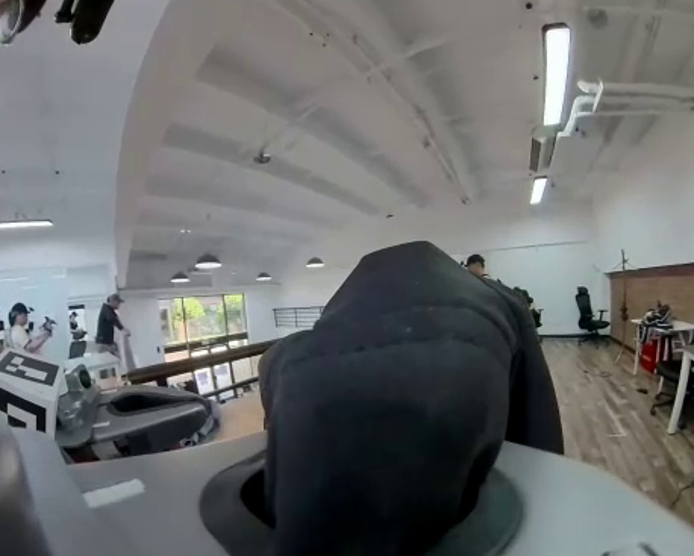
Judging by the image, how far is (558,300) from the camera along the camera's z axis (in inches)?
152.21

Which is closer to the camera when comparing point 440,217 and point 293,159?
point 293,159

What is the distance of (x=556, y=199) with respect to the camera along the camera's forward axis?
3.878 m

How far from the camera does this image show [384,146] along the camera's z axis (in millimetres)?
3530

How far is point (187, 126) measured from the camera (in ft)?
8.661

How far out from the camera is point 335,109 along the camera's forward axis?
8.824 ft

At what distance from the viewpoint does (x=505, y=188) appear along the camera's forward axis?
444.8 centimetres

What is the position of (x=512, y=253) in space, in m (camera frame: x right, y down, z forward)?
(3.788, -0.637, 4.563)

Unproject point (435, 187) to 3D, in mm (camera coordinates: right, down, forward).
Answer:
(2037, -2164, 5036)

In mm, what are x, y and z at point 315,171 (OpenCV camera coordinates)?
(-648, -2183, 4569)

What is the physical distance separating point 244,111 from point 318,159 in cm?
167.3

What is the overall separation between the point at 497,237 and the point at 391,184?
2.774 m

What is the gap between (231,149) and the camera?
3438 mm

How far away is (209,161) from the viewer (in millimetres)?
3534

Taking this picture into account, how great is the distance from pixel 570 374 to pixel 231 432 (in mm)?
3858

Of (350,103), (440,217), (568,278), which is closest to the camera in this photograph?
(350,103)

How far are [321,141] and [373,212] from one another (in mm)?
3643

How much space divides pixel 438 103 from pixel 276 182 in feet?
11.398

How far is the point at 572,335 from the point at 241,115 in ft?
23.653

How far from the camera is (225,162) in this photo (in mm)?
3680

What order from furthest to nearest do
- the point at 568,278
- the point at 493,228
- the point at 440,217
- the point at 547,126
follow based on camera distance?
1. the point at 440,217
2. the point at 493,228
3. the point at 568,278
4. the point at 547,126

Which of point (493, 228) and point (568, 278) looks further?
point (493, 228)

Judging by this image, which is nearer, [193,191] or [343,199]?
[193,191]
